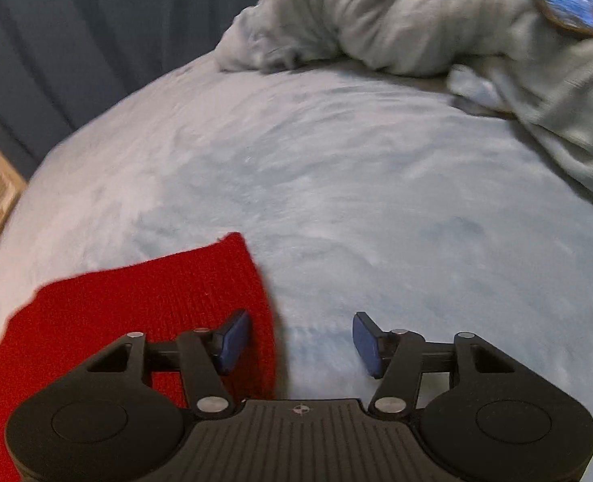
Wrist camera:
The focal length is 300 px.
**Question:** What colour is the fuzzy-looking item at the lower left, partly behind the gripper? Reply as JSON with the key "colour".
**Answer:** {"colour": "red"}

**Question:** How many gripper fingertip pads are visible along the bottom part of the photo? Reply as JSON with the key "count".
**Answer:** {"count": 2}

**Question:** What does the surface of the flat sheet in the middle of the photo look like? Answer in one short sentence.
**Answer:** It has a soft, mottled look with pale and darker cloudy patches.

**Question:** Point (491, 30) and the crumpled grey-blue blanket at (445, 28): which one is nearer to the camera? Tell me briefly.
**Answer:** Point (491, 30) is closer.

